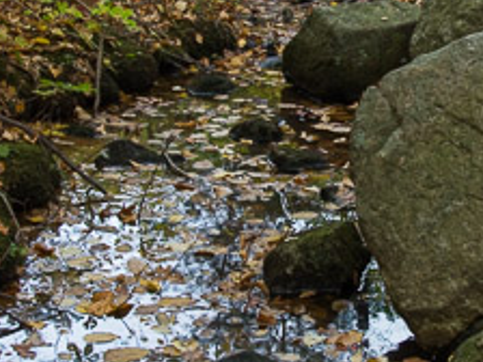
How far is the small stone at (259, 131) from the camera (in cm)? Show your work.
Endpoints: (231, 127), (282, 138)
Physical size: about 39.4 cm
Size in the image = sqrt((282 - 231)^2 + (138 - 127)^2) = 52 px
Focal length: about 970 px
Distance from the camera = focal length * physical size / size in the image = 970 * 39.4 / 52 = 735.0 cm
